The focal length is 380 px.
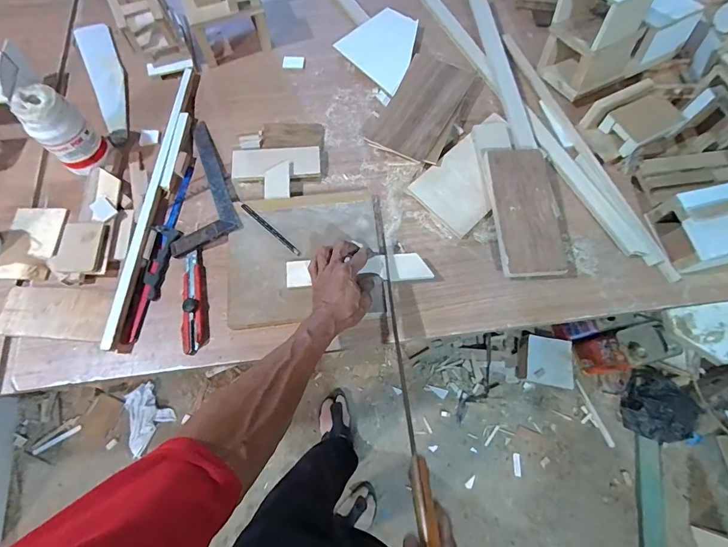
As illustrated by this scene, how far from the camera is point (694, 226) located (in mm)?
551

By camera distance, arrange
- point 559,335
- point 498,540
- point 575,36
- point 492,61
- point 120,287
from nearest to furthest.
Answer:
1. point 120,287
2. point 575,36
3. point 492,61
4. point 498,540
5. point 559,335

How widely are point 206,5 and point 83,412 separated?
1205 millimetres

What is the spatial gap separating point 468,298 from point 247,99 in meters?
0.549

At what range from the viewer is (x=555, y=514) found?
112.6cm

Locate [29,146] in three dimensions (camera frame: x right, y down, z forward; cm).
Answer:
(-59.1, -22.5, 67.6)

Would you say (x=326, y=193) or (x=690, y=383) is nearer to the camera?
(x=326, y=193)

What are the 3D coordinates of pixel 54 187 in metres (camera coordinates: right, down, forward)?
(-0.534, -0.149, 0.661)

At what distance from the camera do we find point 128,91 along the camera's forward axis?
2.382 feet

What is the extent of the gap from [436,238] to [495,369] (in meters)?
0.776

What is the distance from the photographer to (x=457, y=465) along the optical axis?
1167mm

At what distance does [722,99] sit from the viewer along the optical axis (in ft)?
2.103

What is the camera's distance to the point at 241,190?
652mm

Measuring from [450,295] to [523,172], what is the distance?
23.1cm

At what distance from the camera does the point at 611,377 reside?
4.102 ft

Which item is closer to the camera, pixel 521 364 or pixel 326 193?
pixel 326 193

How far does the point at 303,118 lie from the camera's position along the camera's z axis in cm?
71.0

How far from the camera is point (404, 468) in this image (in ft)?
3.815

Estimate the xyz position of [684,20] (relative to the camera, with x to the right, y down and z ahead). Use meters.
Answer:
(0.540, -0.425, 0.643)

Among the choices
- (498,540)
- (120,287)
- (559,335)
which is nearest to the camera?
(120,287)

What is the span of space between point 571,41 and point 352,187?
1.461ft

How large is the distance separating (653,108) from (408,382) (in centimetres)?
92.9

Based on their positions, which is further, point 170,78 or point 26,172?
point 170,78
